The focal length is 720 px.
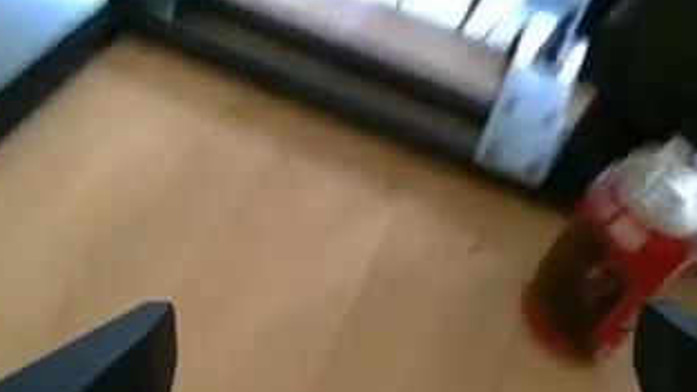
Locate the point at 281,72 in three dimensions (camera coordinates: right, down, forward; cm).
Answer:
(-4.9, -9.0, 52.6)

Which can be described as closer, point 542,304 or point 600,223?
point 600,223

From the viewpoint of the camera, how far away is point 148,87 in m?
0.508

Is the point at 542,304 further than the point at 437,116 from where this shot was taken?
No

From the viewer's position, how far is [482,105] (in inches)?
21.33

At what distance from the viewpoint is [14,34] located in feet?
5.836

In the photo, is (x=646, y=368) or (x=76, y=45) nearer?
(x=646, y=368)

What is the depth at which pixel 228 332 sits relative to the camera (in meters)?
0.391

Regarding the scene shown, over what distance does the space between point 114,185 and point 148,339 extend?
0.370m

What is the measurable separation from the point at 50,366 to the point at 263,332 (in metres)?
0.322

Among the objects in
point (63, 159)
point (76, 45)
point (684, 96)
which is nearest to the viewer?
point (684, 96)

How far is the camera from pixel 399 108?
53.1cm

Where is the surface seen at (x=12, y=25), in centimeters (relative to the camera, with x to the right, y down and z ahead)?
(-85.4, -43.2, 180.5)

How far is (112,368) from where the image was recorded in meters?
0.082

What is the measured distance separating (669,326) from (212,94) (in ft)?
1.482

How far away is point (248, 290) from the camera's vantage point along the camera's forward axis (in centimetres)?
41.2

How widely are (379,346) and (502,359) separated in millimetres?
73

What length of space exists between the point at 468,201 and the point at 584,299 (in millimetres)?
129

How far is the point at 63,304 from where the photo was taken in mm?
382

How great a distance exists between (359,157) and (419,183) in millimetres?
46

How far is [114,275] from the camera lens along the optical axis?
40.1 centimetres

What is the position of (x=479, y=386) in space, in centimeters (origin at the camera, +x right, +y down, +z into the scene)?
(7.3, 10.6, 40.2)

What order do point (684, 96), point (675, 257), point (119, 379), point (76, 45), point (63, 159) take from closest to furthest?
point (119, 379)
point (675, 257)
point (684, 96)
point (63, 159)
point (76, 45)
